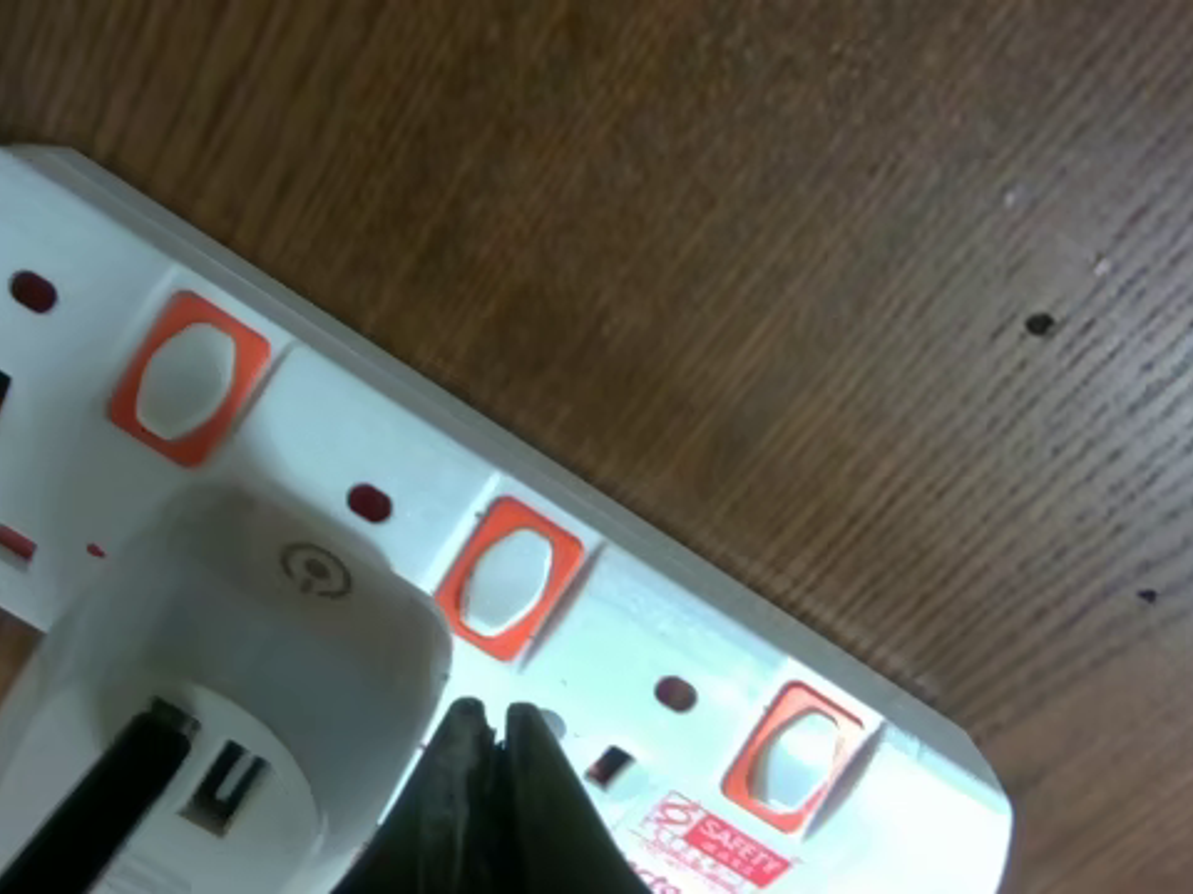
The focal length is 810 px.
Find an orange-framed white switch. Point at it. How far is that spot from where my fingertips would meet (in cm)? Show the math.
Where the fingertips would meet: pixel (501, 740), depth ≈ 9.5 cm
Orange-framed white switch: pixel (202, 356), depth ≈ 12.0 cm
Ahead = object depth − fingertip depth = 12.0 − 9.5 = 2.5 cm
Right of the fingertips ≈ -4.5 cm
Down from the fingertips ≈ -4.8 cm
Total distance = √(ahead² + right² + down²) = √(2.5² + (-4.5)² + (-4.8)²) = 7.0 cm
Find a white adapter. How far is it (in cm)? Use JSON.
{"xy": [301, 661], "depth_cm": 9.9}
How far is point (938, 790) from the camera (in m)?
0.134
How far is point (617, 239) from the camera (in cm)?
13.6
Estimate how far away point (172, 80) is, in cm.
13.4
